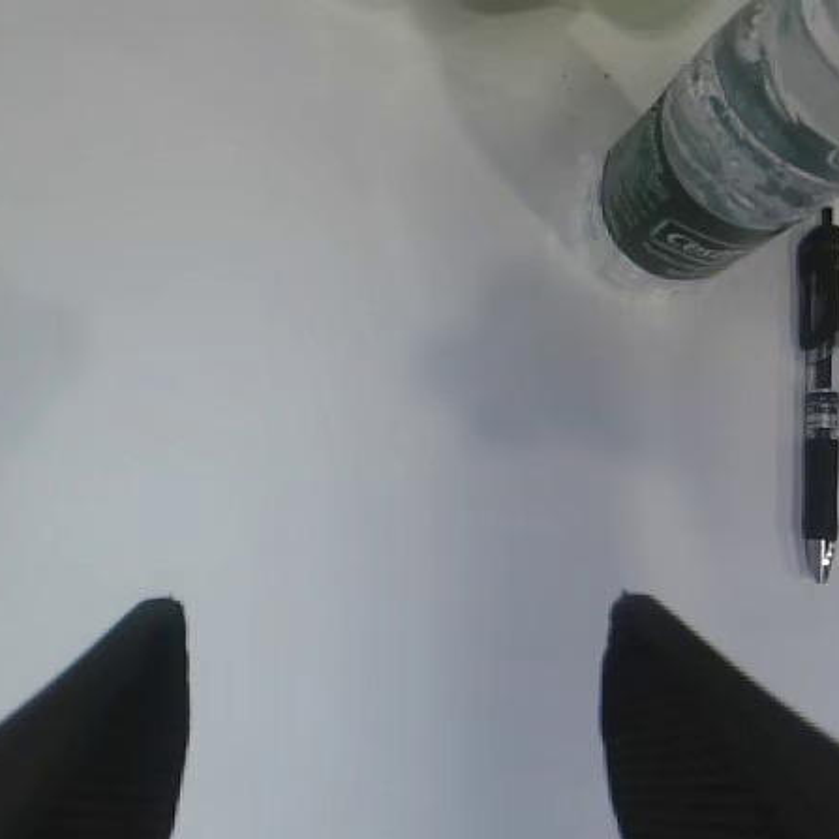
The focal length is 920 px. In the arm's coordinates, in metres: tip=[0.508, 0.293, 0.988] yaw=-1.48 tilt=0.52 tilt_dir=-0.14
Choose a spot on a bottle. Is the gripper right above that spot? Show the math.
Bottle: pixel (806, 92)
Where the gripper would land: (309, 590)
Error right in the image ~ 0.115 m
Error up in the image ~ 0.131 m
Image right, in the arm's axes = (cos(yaw), sin(yaw)) = (cos(-1.48), sin(-1.48)) = (0.091, -0.996)
Image up, in the arm's axes = (-sin(yaw), cos(yaw)) = (0.996, 0.091)
Move = error right * image right + error up * image up = 0.115 * (0.091, -0.996) + 0.131 * (0.996, 0.091) = (0.141, -0.103) m
New position = tip + move = (0.508, 0.293) + (0.141, -0.103) = (0.649, 0.190) m
Length of the move = sqrt(0.141**2 + (-0.103)**2) = 0.175 m
Lined up (within 0.02 m)? 0.175 >= 0.02, so no
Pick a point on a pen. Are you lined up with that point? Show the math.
Pen: pixel (819, 258)
Where the gripper would land: (309, 590)
Error right in the image ~ 0.196 m
Error up in the image ~ 0.131 m
Image right, in the arm's axes = (cos(yaw), sin(yaw)) = (cos(-1.48), sin(-1.48)) = (0.091, -0.996)
Image up, in the arm's axes = (-sin(yaw), cos(yaw)) = (0.996, 0.091)
Move = error right * image right + error up * image up = 0.196 * (0.091, -0.996) + 0.131 * (0.996, 0.091) = (0.148, -0.183) m
New position = tip + move = (0.508, 0.293) + (0.148, -0.183) = (0.656, 0.110) m
Length of the move = sqrt(0.148**2 + (-0.183)**2) = 0.235 m
Lined up (within 0.02 m)? 0.235 >= 0.02, so no
